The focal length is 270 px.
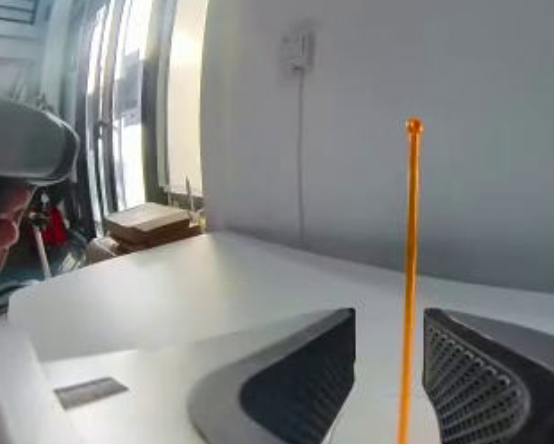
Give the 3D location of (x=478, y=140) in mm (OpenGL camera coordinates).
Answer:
(383, 158, -409)

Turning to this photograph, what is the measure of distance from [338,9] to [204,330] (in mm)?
719

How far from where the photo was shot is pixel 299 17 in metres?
0.610

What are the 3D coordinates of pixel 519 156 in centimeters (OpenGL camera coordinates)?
(45.1, 11.8, -36.2)

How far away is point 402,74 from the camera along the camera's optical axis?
47.6cm

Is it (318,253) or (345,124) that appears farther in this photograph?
(318,253)

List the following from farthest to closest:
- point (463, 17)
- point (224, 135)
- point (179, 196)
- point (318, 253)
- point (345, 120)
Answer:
point (179, 196) > point (224, 135) > point (318, 253) > point (345, 120) > point (463, 17)

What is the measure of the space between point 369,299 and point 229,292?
0.263 meters

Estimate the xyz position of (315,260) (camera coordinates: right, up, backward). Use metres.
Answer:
(0.086, -0.091, -0.645)

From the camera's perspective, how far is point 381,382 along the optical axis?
277 millimetres

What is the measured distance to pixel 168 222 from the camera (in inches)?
35.32

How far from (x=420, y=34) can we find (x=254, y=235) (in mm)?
716

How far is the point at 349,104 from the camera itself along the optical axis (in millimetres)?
577

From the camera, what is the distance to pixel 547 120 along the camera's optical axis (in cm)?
30.6

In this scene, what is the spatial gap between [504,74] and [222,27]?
32.68 inches

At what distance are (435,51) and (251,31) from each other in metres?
0.549

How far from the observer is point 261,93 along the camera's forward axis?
2.430 ft

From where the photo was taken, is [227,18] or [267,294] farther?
[227,18]

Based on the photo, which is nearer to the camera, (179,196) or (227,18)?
(227,18)

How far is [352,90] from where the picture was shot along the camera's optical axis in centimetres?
56.2

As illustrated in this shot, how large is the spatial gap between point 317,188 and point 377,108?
0.255 meters

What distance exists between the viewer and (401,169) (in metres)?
0.533

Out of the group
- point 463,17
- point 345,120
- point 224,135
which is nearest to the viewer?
point 463,17
